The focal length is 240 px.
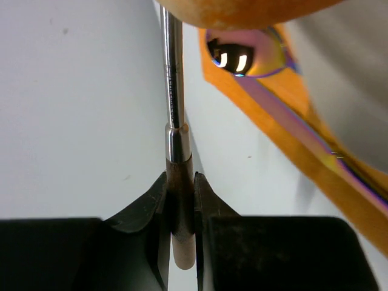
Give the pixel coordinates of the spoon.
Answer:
(239, 57)

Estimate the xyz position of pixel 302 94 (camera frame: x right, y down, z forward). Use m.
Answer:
(0.058, -0.028, 0.128)

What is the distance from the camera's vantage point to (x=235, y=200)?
0.438 metres

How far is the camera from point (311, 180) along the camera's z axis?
0.151m

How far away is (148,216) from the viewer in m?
0.079

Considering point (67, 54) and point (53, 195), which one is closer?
point (67, 54)

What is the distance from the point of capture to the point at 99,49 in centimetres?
38.5

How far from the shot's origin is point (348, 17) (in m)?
0.068

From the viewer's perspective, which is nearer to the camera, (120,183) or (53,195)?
(53,195)

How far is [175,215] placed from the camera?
117 millimetres

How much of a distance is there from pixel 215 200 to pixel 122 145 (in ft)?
1.554

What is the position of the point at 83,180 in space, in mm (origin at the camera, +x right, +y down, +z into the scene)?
(-264, 81, 552)

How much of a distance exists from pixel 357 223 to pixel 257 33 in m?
0.117

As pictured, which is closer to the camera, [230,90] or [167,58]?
[167,58]

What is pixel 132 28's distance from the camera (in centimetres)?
38.7

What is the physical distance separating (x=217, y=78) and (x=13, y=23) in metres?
0.304

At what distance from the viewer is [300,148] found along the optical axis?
15.2 centimetres

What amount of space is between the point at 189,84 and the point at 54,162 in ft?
1.104
